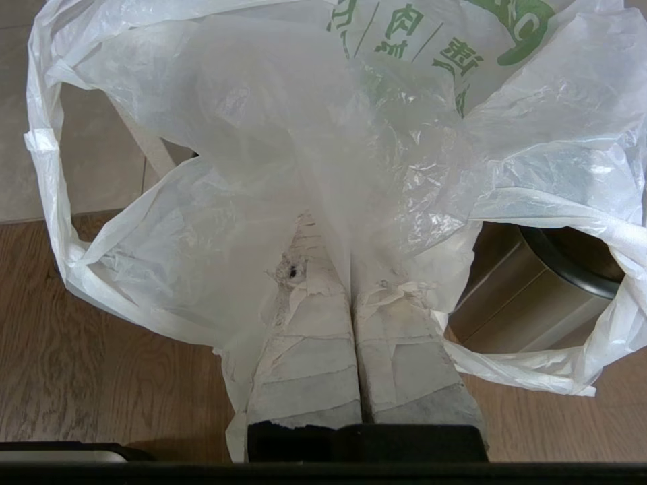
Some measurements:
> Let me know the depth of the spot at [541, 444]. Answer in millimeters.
651mm
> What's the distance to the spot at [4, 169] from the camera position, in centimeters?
88.7cm
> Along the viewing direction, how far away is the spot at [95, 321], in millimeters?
736mm
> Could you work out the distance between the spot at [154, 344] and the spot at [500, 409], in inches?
22.3in
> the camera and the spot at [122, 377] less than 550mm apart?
no
